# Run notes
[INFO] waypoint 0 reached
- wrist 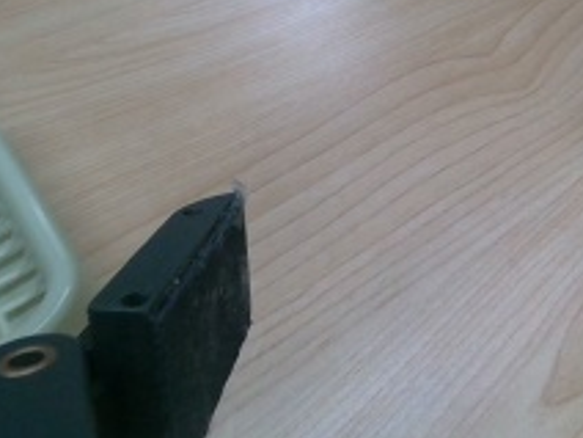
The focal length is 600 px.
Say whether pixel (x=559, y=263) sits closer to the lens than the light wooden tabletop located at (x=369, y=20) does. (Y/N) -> Y
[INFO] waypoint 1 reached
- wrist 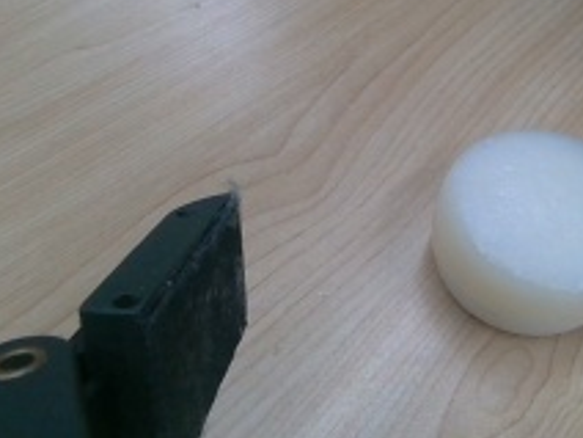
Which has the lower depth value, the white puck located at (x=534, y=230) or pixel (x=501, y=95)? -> the white puck located at (x=534, y=230)
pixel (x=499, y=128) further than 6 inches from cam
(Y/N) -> Y
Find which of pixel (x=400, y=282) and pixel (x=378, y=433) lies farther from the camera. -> pixel (x=400, y=282)
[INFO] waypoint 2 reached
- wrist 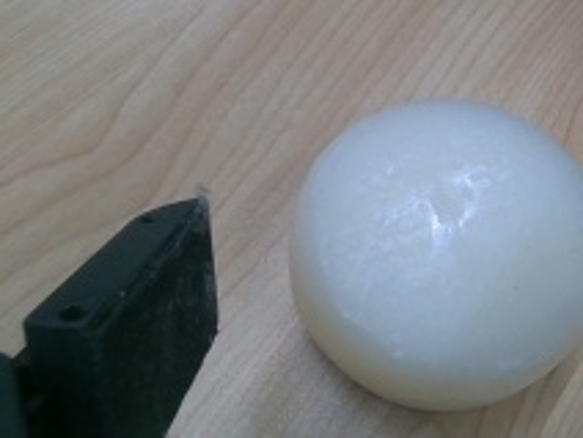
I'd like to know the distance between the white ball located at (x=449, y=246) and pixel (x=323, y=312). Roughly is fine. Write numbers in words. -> one inch
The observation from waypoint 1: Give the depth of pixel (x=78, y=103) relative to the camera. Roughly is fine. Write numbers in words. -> ten inches
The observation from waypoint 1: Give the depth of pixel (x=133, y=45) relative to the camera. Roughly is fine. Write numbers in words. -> eleven inches
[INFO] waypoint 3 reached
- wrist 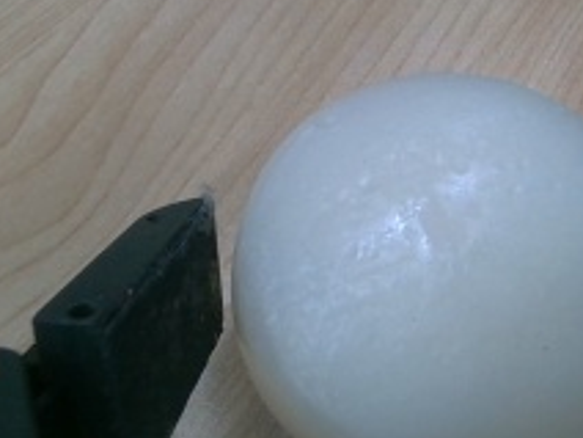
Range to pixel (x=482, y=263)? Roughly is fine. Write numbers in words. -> three inches
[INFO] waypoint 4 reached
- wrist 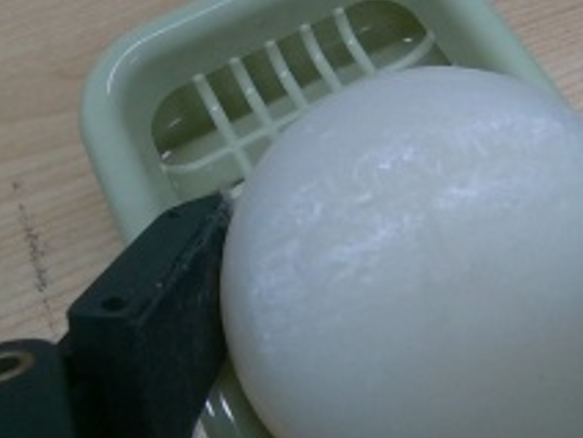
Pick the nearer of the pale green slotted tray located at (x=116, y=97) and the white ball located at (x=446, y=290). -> the white ball
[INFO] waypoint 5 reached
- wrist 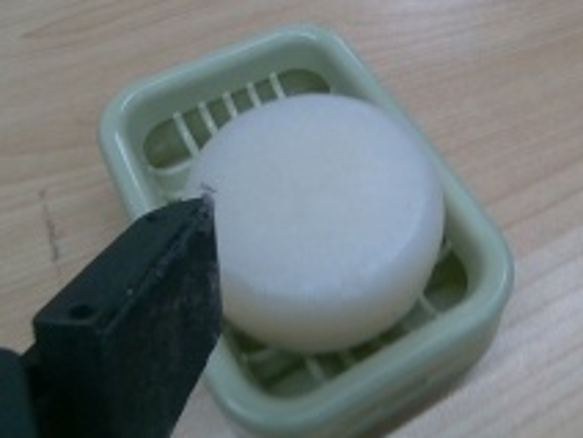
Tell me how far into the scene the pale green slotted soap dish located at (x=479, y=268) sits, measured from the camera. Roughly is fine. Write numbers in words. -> six inches
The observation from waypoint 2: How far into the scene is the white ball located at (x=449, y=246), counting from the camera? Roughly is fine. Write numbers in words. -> four inches
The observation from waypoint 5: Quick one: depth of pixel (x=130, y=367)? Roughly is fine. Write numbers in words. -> three inches
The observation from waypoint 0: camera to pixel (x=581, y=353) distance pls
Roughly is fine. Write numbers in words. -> seven inches
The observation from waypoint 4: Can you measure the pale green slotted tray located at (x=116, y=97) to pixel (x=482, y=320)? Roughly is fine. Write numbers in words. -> three inches
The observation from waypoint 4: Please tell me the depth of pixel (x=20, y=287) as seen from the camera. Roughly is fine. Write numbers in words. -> six inches
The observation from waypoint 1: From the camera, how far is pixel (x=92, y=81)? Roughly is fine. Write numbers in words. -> eleven inches
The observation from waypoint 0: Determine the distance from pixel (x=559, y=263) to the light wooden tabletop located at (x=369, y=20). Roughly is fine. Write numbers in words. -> six inches
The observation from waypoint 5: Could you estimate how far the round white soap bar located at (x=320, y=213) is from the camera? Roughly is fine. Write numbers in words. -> six inches
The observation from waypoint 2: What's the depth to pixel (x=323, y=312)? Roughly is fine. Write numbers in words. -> five inches
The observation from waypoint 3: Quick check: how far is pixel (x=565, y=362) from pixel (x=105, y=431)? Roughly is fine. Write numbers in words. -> two inches
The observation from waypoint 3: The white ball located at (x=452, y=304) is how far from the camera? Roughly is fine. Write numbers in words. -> three inches
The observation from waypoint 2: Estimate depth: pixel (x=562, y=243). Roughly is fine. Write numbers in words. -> four inches
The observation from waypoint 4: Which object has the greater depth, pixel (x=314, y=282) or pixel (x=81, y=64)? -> pixel (x=81, y=64)
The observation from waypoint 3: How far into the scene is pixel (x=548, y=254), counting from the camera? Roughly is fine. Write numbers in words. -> three inches
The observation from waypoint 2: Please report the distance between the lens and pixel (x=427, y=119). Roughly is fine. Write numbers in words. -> five inches
